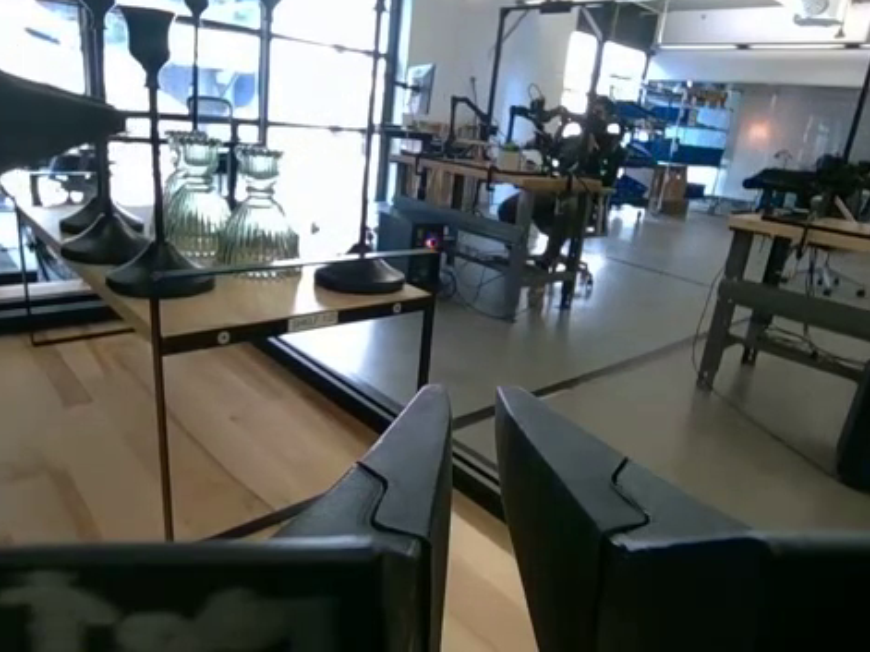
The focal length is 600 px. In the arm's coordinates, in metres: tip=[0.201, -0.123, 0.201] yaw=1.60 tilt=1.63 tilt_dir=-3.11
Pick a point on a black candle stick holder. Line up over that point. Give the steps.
Black candle stick holder: at (108, 242)
Spot straight below the gripper: below the picture
Error right in the picture ~ -0.245 m
Error up in the picture ~ 0.342 m
Picture right, in the arm's axes = (cos(yaw), sin(yaw)) = (cos(1.60), sin(1.60)) = (-0.029, 1.000)
Picture up, in the arm's axes = (-sin(yaw), cos(yaw)) = (-1.000, -0.029)
Move = error right * picture right + error up * picture up = -0.245 * (-0.029, 1.000) + 0.342 * (-1.000, -0.029) = (-0.335, -0.255) m
Goal = tip + move = (0.201, -0.123) + (-0.335, -0.255) = (-0.134, -0.378) m
Distance to move = sqrt((-0.335)**2 + (-0.255)**2) = 0.421 m
Lined up before moving (within 0.02 m)? 0.421 >= 0.02, so no
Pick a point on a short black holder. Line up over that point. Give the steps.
Short black holder: at (132, 281)
Spot straight below the gripper: below the picture
Error right in the picture ~ -0.195 m
Error up in the picture ~ 0.274 m
Picture right, in the arm's axes = (cos(yaw), sin(yaw)) = (cos(1.60), sin(1.60)) = (-0.029, 1.000)
Picture up, in the arm's axes = (-sin(yaw), cos(yaw)) = (-1.000, -0.029)
Move = error right * picture right + error up * picture up = -0.195 * (-0.029, 1.000) + 0.274 * (-1.000, -0.029) = (-0.268, -0.203) m
Goal = tip + move = (0.201, -0.123) + (-0.268, -0.203) = (-0.067, -0.326) m
Distance to move = sqrt((-0.268)**2 + (-0.203)**2) = 0.336 m
Lined up before moving (within 0.02 m)? 0.336 >= 0.02, so no
